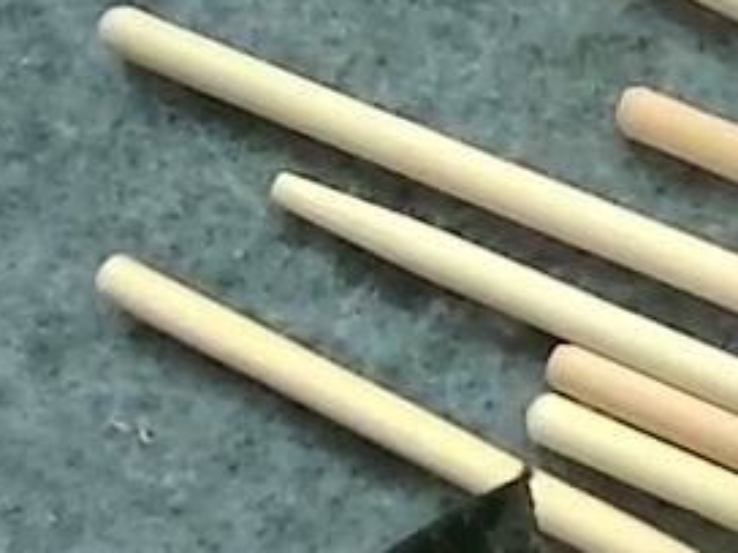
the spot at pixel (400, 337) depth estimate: 5.5 in
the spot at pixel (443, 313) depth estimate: 5.5 in
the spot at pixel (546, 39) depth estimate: 5.4 in
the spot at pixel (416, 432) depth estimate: 5.3 in
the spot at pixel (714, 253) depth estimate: 5.0 in
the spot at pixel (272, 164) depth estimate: 5.7 in
